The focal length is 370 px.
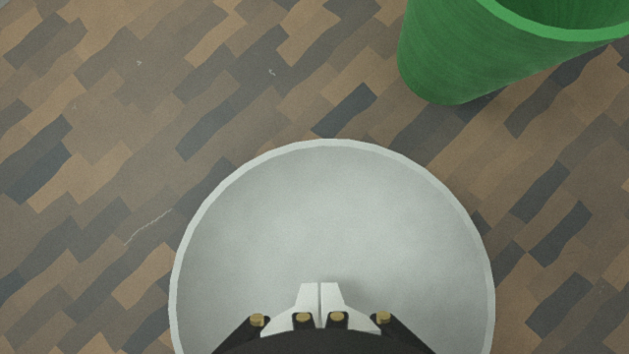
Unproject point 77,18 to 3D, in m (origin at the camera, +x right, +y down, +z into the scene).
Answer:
(-0.117, -0.078, 0.182)

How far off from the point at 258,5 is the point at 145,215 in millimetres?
115

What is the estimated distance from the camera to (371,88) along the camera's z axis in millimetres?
179

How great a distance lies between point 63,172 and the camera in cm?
17.5

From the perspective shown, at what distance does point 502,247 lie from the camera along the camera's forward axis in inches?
6.75

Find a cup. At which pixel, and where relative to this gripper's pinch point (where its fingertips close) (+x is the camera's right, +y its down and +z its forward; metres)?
[497,41], offset (0.047, -0.084, -0.048)

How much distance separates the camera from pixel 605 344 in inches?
6.59

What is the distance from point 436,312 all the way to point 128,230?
0.144 meters

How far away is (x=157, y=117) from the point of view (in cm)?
17.8

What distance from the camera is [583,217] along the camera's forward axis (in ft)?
0.567

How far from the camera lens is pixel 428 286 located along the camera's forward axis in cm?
16.3

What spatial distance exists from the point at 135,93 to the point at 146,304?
9.9 cm

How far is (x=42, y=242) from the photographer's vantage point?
0.172 meters

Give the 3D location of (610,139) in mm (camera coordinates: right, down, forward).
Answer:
(141, -18, 176)

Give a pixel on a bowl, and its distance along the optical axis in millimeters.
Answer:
(333, 236), 168 millimeters

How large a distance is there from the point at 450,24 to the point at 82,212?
17.3 centimetres
